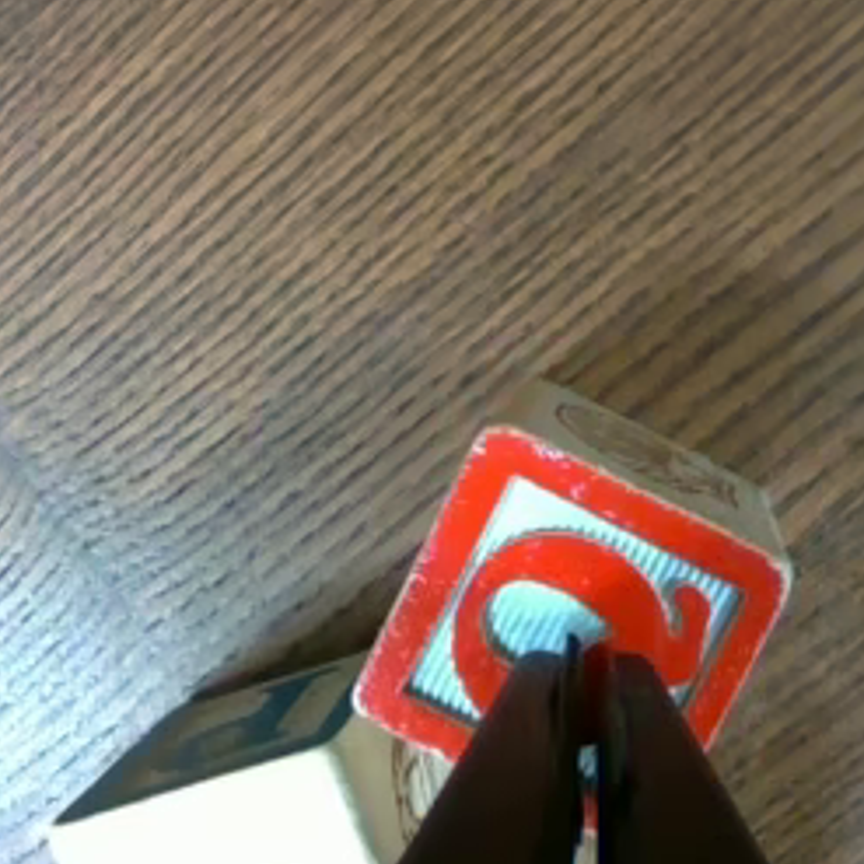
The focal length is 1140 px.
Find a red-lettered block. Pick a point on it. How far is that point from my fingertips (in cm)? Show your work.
Where the fingertips would meet: pixel (585, 708), depth ~ 9.5 cm
Red-lettered block: pixel (603, 540), depth ~ 9.6 cm
Ahead = object depth - fingertip depth = 9.6 - 9.5 = 0.1 cm
Right of the fingertips ~ 0.2 cm
Down from the fingertips ~ -1.4 cm
Distance = sqrt(ahead**2 + right**2 + down**2) = sqrt(0.1**2 + 0.2**2 + (-1.4)**2) = 1.4 cm
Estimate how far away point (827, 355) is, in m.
0.125
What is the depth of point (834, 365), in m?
0.125
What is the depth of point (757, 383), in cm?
12.6
